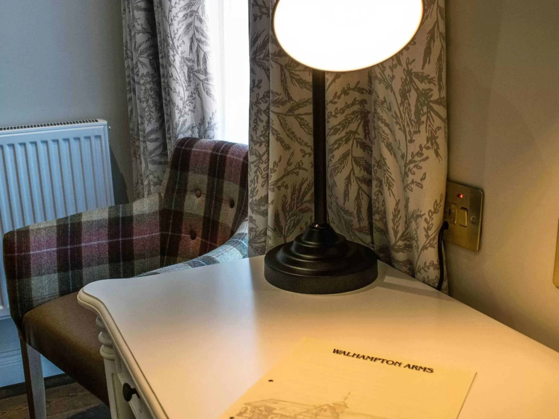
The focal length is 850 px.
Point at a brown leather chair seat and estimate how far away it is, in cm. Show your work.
Pixel: (69, 341)
Endpoints: (42, 304), (108, 405)
Apparent span = √((108 - 42)² + (405 - 304)²) = 121 px
Real span ≈ 22.6 cm
Distance = focal length · real span / apparent span = 850 · 22.6 / 121 = 158.8 cm
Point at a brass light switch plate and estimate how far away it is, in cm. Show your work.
Pixel: (464, 215)
Endpoints: (458, 184), (469, 250)
Apparent span = √((469 - 458)² + (250 - 184)²) = 67 px
Real span ≈ 8.8 cm
Distance = focal length · real span / apparent span = 850 · 8.8 / 67 = 111.6 cm
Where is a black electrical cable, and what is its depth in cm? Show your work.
Pixel: (441, 255)
Endpoints: (439, 290), (443, 221)
Apparent span = √((443 - 439)² + (290 - 221)²) = 69 px
Real span ≈ 9.4 cm
Distance = focal length · real span / apparent span = 850 · 9.4 / 69 = 115.8 cm
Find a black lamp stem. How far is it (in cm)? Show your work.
Pixel: (319, 239)
Endpoints: (317, 70), (321, 293)
Apparent span = √((321 - 317)² + (293 - 70)²) = 223 px
Real span ≈ 30.6 cm
Distance = focal length · real span / apparent span = 850 · 30.6 / 223 = 116.6 cm
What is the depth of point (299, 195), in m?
1.361
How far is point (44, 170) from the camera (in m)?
2.145
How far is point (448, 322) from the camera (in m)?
1.051
